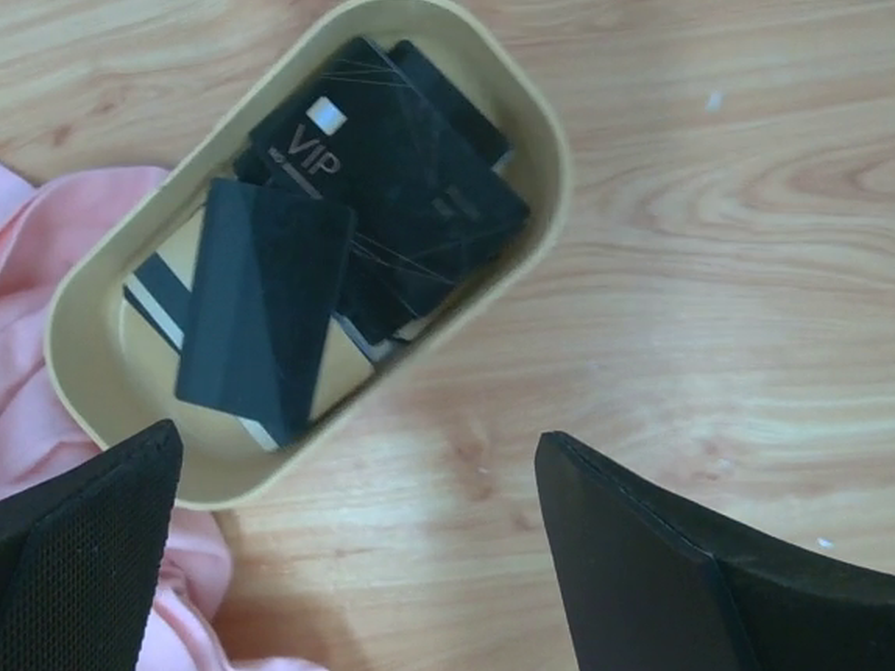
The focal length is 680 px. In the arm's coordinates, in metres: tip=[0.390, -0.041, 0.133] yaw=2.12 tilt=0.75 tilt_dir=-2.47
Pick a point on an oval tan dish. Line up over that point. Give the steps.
Oval tan dish: at (113, 364)
Going straight down, the gripper lands at: (391, 369)
Error right in the image ≈ -0.109 m
Error up in the image ≈ -0.005 m
Image right, in the arm's axes = (cos(yaw), sin(yaw)) = (cos(2.12), sin(2.12)) = (-0.522, 0.853)
Image up, in the arm's axes = (-sin(yaw), cos(yaw)) = (-0.853, -0.522)
Move = error right · image right + error up · image up = -0.109 · (-0.522, 0.853) + (-0.005) · (-0.853, -0.522) = (0.061, -0.090) m
New position = tip + move = (0.390, -0.041) + (0.061, -0.090) = (0.451, -0.131) m
Length of the move = √(0.061² + (-0.090)²) = 0.109 m
Already lined up (within 0.02 m)? 0.109 ≥ 0.02, so no
